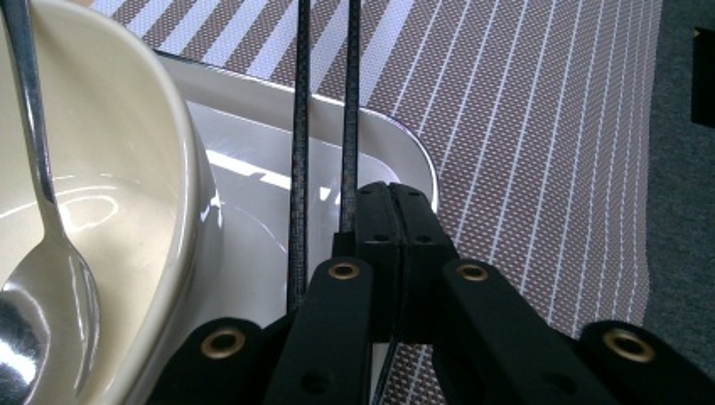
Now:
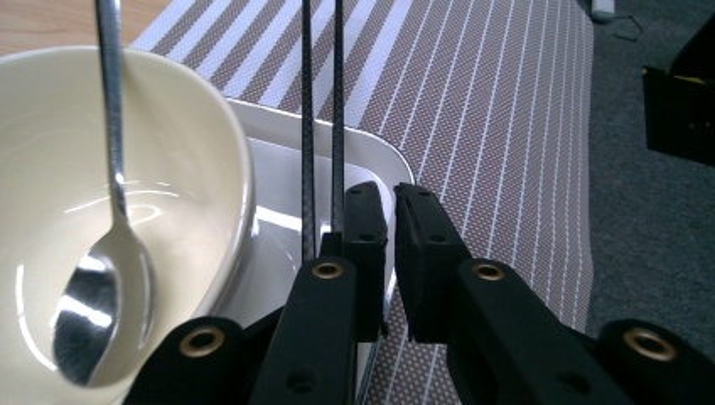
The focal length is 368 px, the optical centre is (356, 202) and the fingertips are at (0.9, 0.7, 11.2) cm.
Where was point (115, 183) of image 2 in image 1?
[39, 181]
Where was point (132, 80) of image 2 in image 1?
[49, 36]
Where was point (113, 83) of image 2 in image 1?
[23, 46]
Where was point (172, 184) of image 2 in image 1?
[117, 174]
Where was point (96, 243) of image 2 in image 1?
[24, 257]
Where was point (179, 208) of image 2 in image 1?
[136, 205]
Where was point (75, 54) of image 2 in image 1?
out of view
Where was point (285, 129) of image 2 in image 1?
[276, 105]
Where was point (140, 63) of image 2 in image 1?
[55, 13]
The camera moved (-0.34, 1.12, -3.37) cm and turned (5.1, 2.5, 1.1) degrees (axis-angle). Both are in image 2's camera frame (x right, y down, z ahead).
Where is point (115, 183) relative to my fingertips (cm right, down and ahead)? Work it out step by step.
Match in image 1: (39, 181)
Lens distortion: small
Corrected for the turn = (39, 181) rotated by (-5.1, -2.5, -1.1) degrees = (10, 220)
Shift in x = 10 - 115 = -105 px
Pixels from centre = 10 - 356 = -346 px
Depth = (focal length × move right - pixels from centre × move ahead) / shift = (368 × (-0.34) - (-346) × (-3.37)) / (-105) = (-125.12 - 1166.02) / (-105) = -1291.14 / (-105) = 12.3 cm
Right of the camera = (x - centre x) × depth / focal length = (115 - 356) × 12.3 / 368 = -8.1 cm
Down from the camera = (y - centre y) × depth / focal length = (183 - 202) × 12.3 / 368 = -0.6 cm
Offset = (right, down, depth) - fingertips = (-8.1, -0.6, 12.3) - (0.9, 0.7, 11.2) = (-9.0, -1.3, 1.1) cm
Between the fingers? no
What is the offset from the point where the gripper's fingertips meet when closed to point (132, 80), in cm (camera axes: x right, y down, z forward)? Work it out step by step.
Match in image 1: (49, 36)
Lens distortion: small
Corrected for the turn = (49, 36) rotated by (-5.1, -2.5, -1.1) degrees = (29, 75)
Shift in x = 29 - 132 = -103 px
Pixels from centre = 29 - 356 = -327 px
Depth = (focal length × move right - pixels from centre × move ahead) / shift = (368 × (-0.34) - (-327) × (-3.37)) / (-103) = (-125.12 - 1101.99) / (-103) = -1227.11 / (-103) = 11.9 cm
Right of the camera = (x - centre x) × depth / focal length = (132 - 356) × 11.9 / 368 = -7.2 cm
Down from the camera = (y - centre y) × depth / focal length = (80 - 202) × 11.9 / 368 = -3.9 cm
Offset = (right, down, depth) - fingertips = (-7.2, -3.9, 11.9) - (0.9, 0.7, 11.2) = (-8.1, -4.6, 0.7) cm
Between the fingers? no
